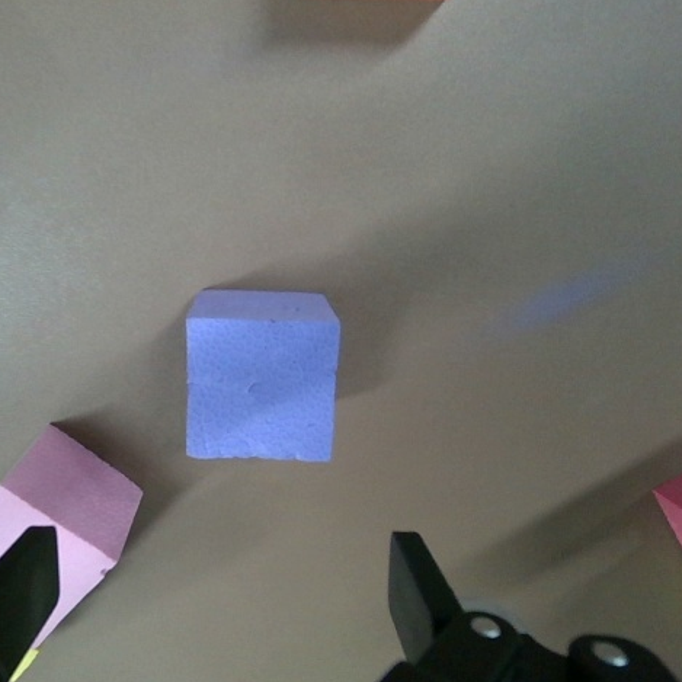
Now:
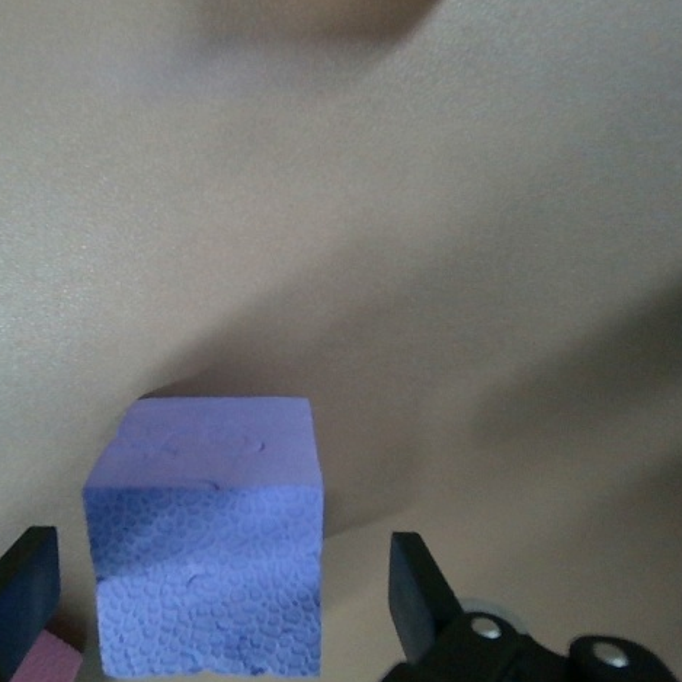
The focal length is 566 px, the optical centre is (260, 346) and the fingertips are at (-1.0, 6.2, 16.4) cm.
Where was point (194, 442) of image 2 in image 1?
[251, 306]
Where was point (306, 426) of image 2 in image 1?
[324, 303]
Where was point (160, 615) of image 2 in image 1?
[229, 411]
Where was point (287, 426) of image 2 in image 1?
[311, 303]
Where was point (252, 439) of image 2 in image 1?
[289, 307]
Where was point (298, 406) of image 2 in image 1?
[317, 296]
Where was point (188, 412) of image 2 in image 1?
[241, 296]
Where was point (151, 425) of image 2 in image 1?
[219, 299]
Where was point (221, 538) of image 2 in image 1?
[274, 355]
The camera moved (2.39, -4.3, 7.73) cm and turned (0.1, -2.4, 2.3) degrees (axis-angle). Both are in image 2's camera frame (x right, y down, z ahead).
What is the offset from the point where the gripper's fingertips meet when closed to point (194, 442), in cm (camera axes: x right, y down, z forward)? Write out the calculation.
In image 1: (251, 306)
Lens distortion: small
Without the rotation = (251, 306) rotated by (-0.1, 2.4, -2.3) degrees = (273, 307)
Parallax in y = 307 - 442 = -135 px
Pixels from centre = 307 - 346 = -39 px
Depth = (focal length · move down - pixels from centre · move ahead) / parallax = (566 · (-4.3) - (-39) · 7.73) / (-135) = (-2433.8 - (-301.47)) / (-135) = -2132.33 / (-135) = 15.8 cm
Right of the camera = (x - centre x) · depth / focal length = (194 - 260) · 15.8 / 566 = -1.8 cm
Down from the camera = (y - centre y) · depth / focal length = (442 - 346) · 15.8 / 566 = 2.7 cm
Offset = (right, down, depth) - fingertips = (-1.8, 2.7, 15.8) - (-1.0, 6.2, 16.4) = (-0.8, -3.5, -0.6) cm
Is that point where the fingertips would close? no
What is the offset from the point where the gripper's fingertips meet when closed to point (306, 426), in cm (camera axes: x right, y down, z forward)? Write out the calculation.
In image 1: (324, 303)
Lens distortion: small
Without the rotation = (324, 303) rotated by (-0.1, 2.4, -2.3) degrees = (346, 301)
Parallax in y = 301 - 426 = -125 px
Pixels from centre = 301 - 346 = -45 px
Depth = (focal length · move down - pixels from centre · move ahead) / parallax = (566 · (-4.3) - (-45) · 7.73) / (-125) = (-2433.8 - (-347.85)) / (-125) = -2085.95 / (-125) = 16.7 cm
Right of the camera = (x - centre x) · depth / focal length = (306 - 260) · 16.7 / 566 = 1.4 cm
Down from the camera = (y - centre y) · depth / focal length = (426 - 346) · 16.7 / 566 = 2.4 cm
Offset = (right, down, depth) - fingertips = (1.4, 2.4, 16.7) - (-1.0, 6.2, 16.4) = (2.4, -3.8, 0.3) cm
Is that point where the fingertips would close? no
